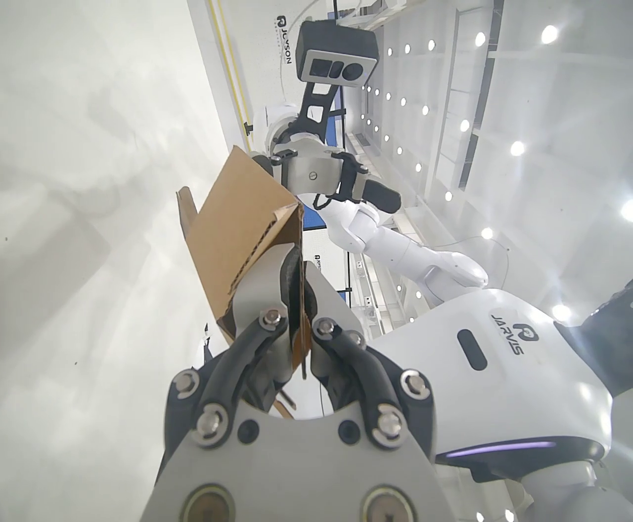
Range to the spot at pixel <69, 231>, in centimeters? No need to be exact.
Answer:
20 cm
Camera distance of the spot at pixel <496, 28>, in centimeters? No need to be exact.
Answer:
311 cm
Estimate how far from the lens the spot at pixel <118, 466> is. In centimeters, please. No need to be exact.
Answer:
22 cm
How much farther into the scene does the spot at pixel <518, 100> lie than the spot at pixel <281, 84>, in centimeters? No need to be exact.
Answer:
70 cm
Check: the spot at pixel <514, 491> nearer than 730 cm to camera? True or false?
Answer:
true
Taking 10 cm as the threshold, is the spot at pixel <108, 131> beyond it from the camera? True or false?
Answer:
true
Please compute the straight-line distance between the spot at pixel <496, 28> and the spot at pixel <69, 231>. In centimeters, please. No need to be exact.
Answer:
553 cm
